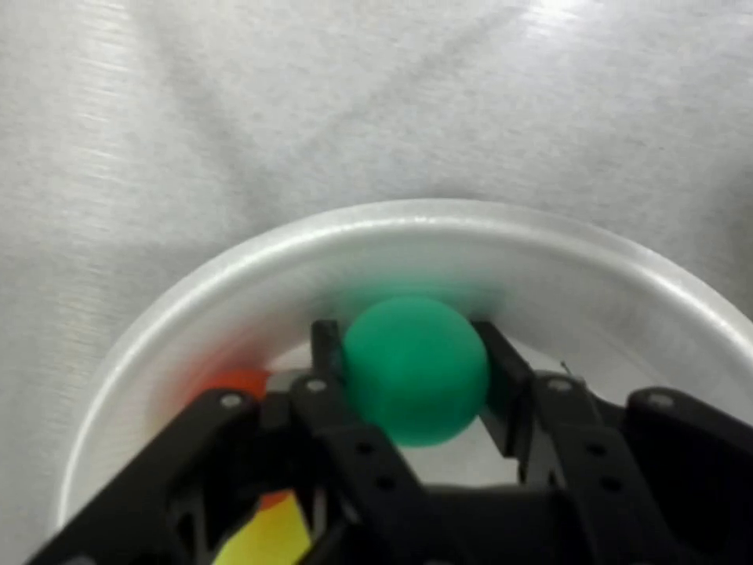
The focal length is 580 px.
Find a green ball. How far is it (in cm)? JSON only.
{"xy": [415, 372], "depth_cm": 14.1}
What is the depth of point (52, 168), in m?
0.176
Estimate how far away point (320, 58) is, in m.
0.161
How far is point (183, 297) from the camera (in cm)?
15.4
